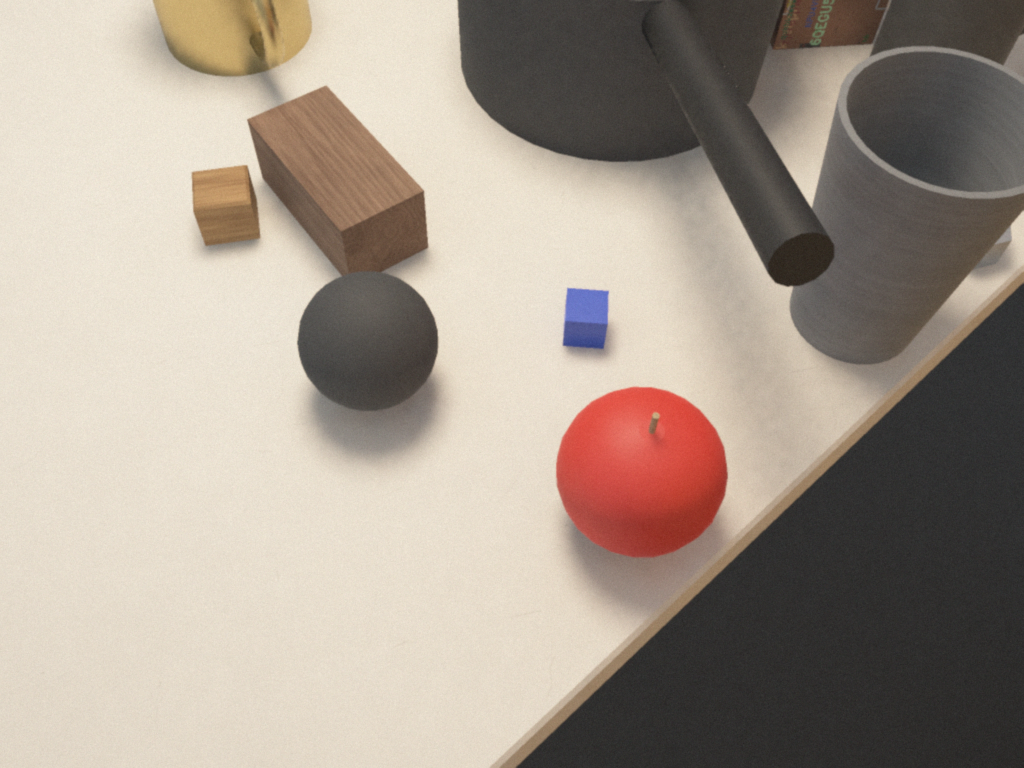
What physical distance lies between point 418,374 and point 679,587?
130mm

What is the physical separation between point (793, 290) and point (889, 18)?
0.578ft

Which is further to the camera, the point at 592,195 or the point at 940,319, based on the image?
the point at 592,195

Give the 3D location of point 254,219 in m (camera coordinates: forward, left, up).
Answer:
(0.449, 0.119, 0.076)

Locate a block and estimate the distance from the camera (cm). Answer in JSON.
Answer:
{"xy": [340, 183], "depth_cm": 43.1}

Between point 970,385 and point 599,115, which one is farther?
point 970,385

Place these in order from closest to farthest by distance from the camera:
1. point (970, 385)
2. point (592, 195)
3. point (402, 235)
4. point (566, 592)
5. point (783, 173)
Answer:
1. point (783, 173)
2. point (566, 592)
3. point (402, 235)
4. point (592, 195)
5. point (970, 385)

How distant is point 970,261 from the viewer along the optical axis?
14.33 inches

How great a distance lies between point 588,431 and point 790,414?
0.372ft

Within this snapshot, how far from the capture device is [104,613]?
0.358 metres

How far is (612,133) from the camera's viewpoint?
0.479 m

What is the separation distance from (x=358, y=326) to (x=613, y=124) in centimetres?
18.5

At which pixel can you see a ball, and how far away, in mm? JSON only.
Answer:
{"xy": [367, 341], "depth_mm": 366}

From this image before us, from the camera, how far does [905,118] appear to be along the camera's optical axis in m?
0.391

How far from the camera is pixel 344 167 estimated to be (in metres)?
0.436

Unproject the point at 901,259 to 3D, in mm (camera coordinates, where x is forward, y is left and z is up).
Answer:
(361, -145, 46)

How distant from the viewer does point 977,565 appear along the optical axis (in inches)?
48.61

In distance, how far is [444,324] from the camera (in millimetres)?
435

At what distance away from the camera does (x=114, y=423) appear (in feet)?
1.323
